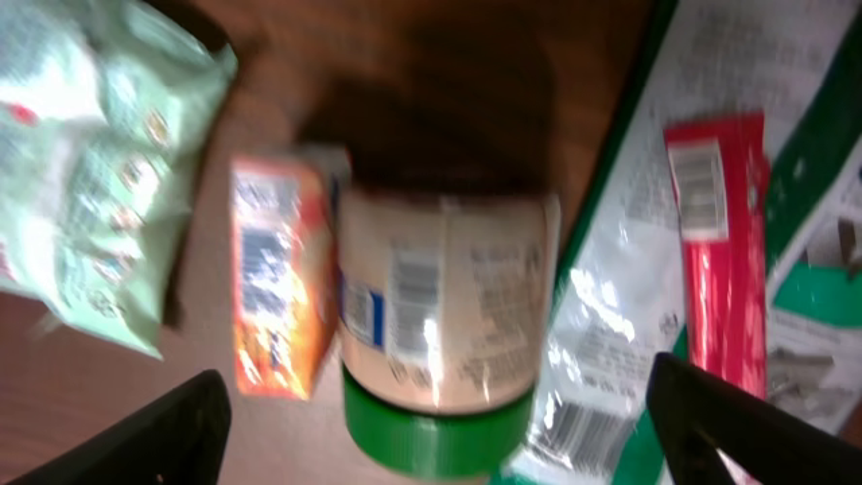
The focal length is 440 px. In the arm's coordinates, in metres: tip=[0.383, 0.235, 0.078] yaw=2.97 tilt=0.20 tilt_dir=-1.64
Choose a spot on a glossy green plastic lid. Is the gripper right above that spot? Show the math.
Glossy green plastic lid: pixel (433, 446)
Going straight down, the gripper lands at: (427, 358)
Offset right in the picture ~ 0.001 m
Offset up in the picture ~ -0.028 m
Picture right, in the arm's axes = (cos(yaw), sin(yaw)) = (cos(2.97), sin(2.97)) = (-0.985, 0.171)
Picture up, in the arm's axes = (-sin(yaw), cos(yaw)) = (-0.171, -0.985)
Move = offset right * picture right + offset up * picture up = 0.001 * (-0.985, 0.171) + (-0.028) * (-0.171, -0.985) = (0.004, 0.028) m
Target = tip + move = (0.383, 0.235) + (0.004, 0.028) = (0.387, 0.263) m
Length of the move = sqrt(0.004**2 + 0.028**2) = 0.028 m
Lined up (within 0.02 m)? 0.028 >= 0.02, so no
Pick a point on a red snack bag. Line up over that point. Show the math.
Red snack bag: pixel (719, 166)
Going straight down, the gripper lands at: (427, 358)
Offset right in the picture ~ 0.096 m
Offset up in the picture ~ 0.047 m
Picture right, in the arm's axes = (cos(yaw), sin(yaw)) = (cos(2.97), sin(2.97)) = (-0.985, 0.171)
Picture up, in the arm's axes = (-sin(yaw), cos(yaw)) = (-0.171, -0.985)
Move = offset right * picture right + offset up * picture up = 0.096 * (-0.985, 0.171) + 0.047 * (-0.171, -0.985) = (-0.103, -0.030) m
Target = tip + move = (0.383, 0.235) + (-0.103, -0.030) = (0.280, 0.205) m
Length of the move = sqrt((-0.103)**2 + (-0.030)**2) = 0.107 m
Lined up already (within 0.02 m)? 0.107 >= 0.02, so no
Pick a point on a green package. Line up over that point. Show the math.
Green package: pixel (117, 68)
Going straight down, the gripper lands at: (427, 358)
Offset right in the picture ~ -0.098 m
Offset up in the picture ~ 0.076 m
Picture right, in the arm's axes = (cos(yaw), sin(yaw)) = (cos(2.97), sin(2.97)) = (-0.985, 0.171)
Picture up, in the arm's axes = (-sin(yaw), cos(yaw)) = (-0.171, -0.985)
Move = offset right * picture right + offset up * picture up = -0.098 * (-0.985, 0.171) + 0.076 * (-0.171, -0.985) = (0.084, -0.092) m
Target = tip + move = (0.383, 0.235) + (0.084, -0.092) = (0.467, 0.143) m
Length of the move = sqrt(0.084**2 + (-0.092)**2) = 0.125 m
Lined up already (within 0.02 m)? 0.125 >= 0.02, so no
